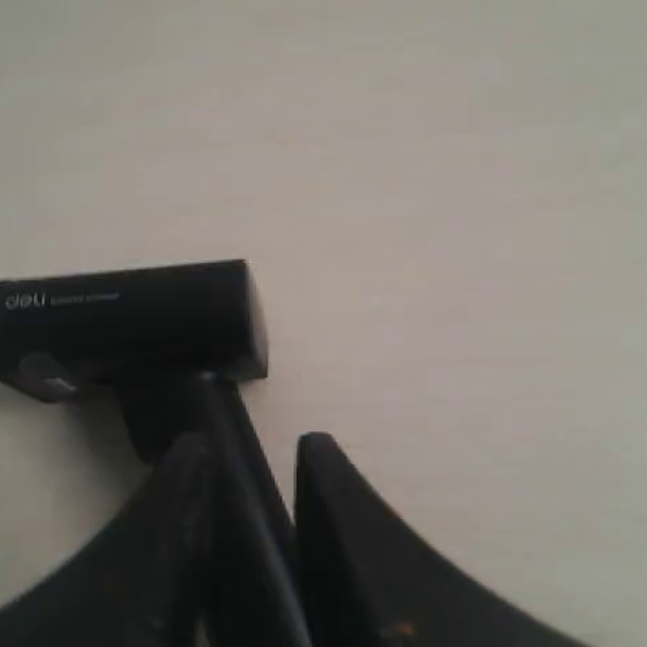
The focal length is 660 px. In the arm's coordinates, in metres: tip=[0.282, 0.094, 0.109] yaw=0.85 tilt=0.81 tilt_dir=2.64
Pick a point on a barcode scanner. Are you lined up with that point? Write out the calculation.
Barcode scanner: at (140, 330)
Spot straight below the gripper: (327, 544)
Gap right in the image ≈ -0.053 m
Gap up in the image ≈ 0.061 m
Image right, in the arm's axes = (cos(yaw), sin(yaw)) = (cos(0.85), sin(0.85)) = (0.660, 0.751)
Image up, in the arm's axes = (-sin(yaw), cos(yaw)) = (-0.751, 0.660)
Move = gap right × image right + gap up × image up = -0.053 × (0.660, 0.751) + 0.061 × (-0.751, 0.660) = (-0.081, 0.000) m
Target = tip + move = (0.282, 0.094) + (-0.081, 0.000) = (0.201, 0.094) m
Distance to move = √((-0.081)² + 0.000²) = 0.081 m
Lined up (within 0.02 m)? 0.081 ≥ 0.02, so no
